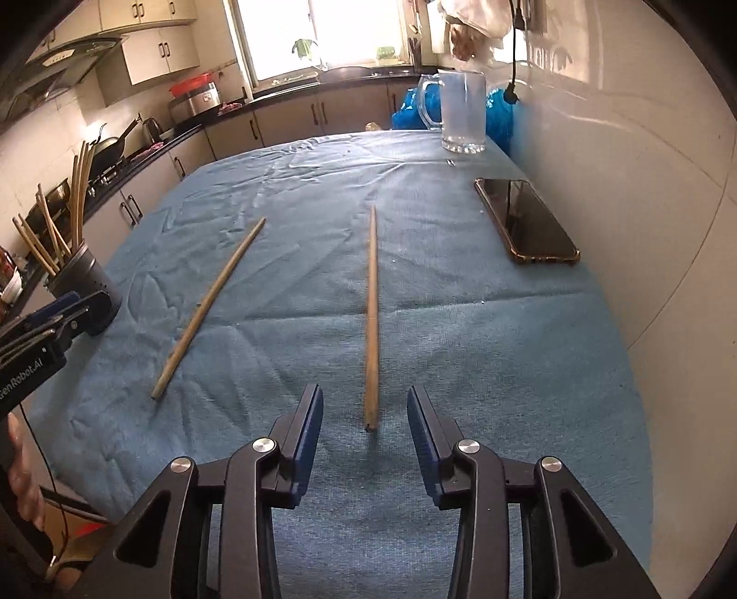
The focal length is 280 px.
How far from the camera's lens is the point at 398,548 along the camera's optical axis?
111 mm

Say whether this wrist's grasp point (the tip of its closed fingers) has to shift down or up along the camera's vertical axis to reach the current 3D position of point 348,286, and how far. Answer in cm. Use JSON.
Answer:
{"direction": "up", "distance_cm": 6.2}

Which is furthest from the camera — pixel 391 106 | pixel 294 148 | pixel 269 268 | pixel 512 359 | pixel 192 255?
pixel 391 106

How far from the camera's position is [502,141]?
0.59m

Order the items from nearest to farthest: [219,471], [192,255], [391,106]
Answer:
[219,471] < [192,255] < [391,106]

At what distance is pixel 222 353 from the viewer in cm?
20.3

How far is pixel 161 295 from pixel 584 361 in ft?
1.34

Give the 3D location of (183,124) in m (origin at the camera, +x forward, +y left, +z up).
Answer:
(1.165, 1.106, 1.195)

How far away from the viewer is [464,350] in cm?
18.0

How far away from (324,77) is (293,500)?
177.5 centimetres

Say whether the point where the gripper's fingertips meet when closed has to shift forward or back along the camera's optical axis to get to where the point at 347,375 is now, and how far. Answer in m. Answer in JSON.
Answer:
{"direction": "forward", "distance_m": 0.050}

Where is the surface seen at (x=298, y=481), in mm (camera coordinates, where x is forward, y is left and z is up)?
(70, 18, -46)

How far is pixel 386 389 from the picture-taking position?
0.17 metres

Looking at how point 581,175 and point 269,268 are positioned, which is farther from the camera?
point 581,175

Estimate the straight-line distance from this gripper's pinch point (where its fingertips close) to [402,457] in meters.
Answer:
0.05

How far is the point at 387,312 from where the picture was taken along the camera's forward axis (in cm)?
21.0

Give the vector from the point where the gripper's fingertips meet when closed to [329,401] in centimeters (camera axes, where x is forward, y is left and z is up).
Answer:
(4.0, 2.2, -1.5)

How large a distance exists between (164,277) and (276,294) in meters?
0.18

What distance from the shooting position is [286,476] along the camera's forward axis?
2.75 inches

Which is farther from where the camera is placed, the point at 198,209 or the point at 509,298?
the point at 198,209

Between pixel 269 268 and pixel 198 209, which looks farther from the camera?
pixel 198 209

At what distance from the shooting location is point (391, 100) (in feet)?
3.67

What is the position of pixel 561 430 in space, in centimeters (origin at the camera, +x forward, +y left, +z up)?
(13.4, -12.4, -7.0)

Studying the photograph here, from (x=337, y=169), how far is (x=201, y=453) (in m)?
0.41

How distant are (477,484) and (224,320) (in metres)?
0.23

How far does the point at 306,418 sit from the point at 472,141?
0.50 m

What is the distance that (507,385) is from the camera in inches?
6.29
